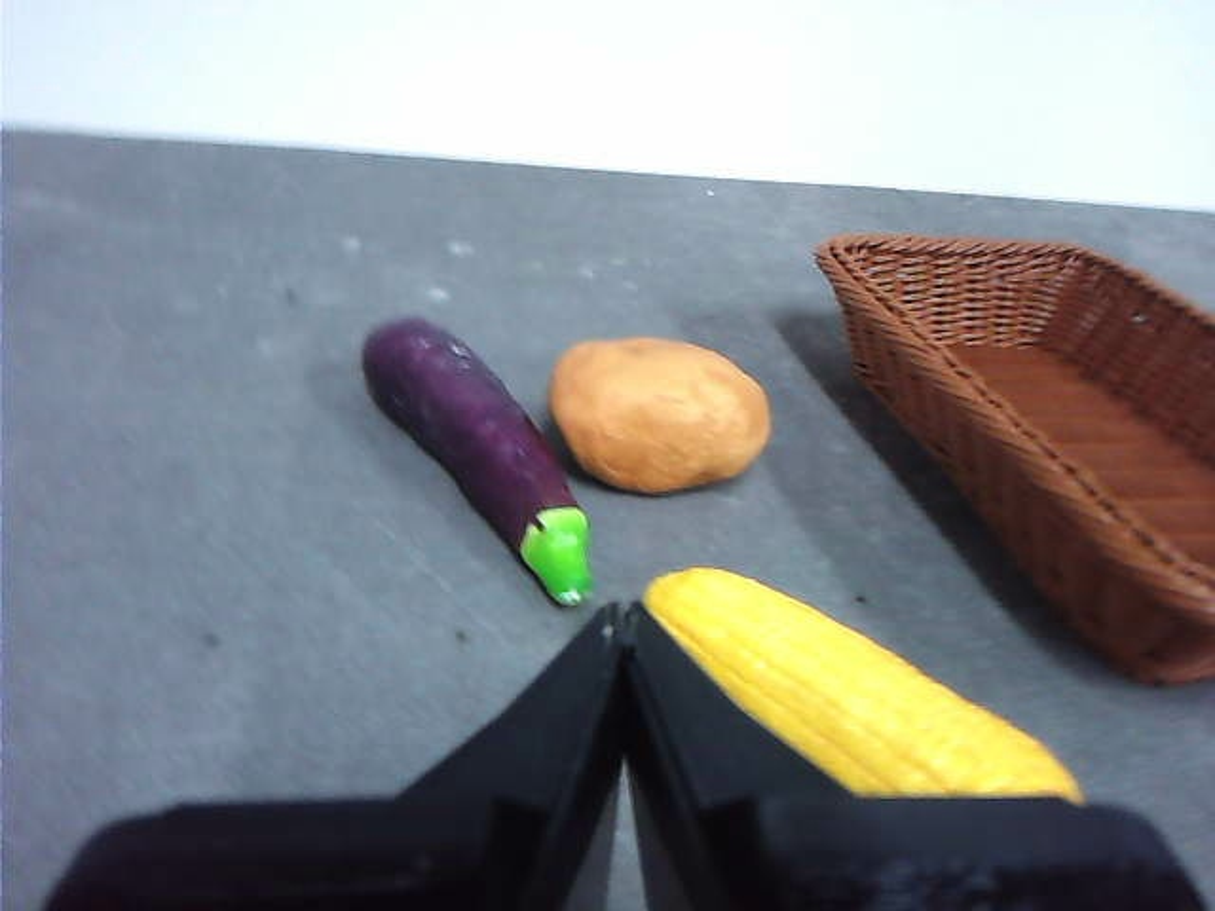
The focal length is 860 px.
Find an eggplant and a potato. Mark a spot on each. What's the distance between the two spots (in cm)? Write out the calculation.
Eggplant: pixel (475, 446), depth ~ 31.5 cm
Potato: pixel (659, 410), depth ~ 32.6 cm
Difference across the image ~ 6.9 cm
Depth difference = 32.6 - 31.5 = 1.1 cm
Straight-line distance = sqrt(difference across the image**2 + depth difference**2) = sqrt(6.9**2 + 1.1**2) = 7.0 cm
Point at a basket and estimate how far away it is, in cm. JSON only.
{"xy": [1064, 427], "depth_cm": 44.5}
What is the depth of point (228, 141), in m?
0.643
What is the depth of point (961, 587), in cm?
33.5
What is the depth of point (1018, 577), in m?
0.345
